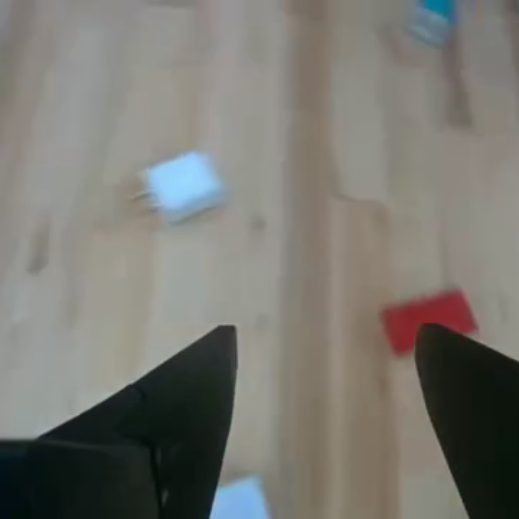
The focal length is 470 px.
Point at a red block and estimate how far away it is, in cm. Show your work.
Position in the image: (441, 309)
Edges: (386, 334), (469, 308)
Size in the image = √((469 − 386)² + (334 − 308)²) = 87 px
Real size ≈ 6.3 cm
Distance = focal length × real size ÷ size in the image = 470 × 6.3 ÷ 87 = 34.0 cm
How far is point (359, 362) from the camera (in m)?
0.33
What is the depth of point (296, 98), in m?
0.41
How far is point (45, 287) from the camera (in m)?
0.33
